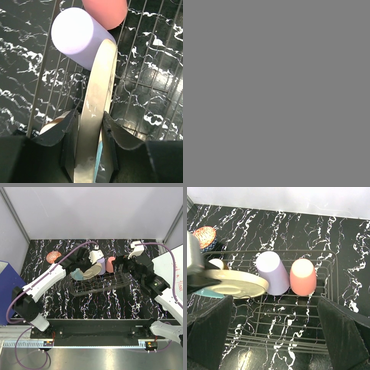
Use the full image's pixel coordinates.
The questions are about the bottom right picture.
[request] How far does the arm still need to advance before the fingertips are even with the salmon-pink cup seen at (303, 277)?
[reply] 15.5 cm
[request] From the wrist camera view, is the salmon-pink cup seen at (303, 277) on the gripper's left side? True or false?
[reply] false
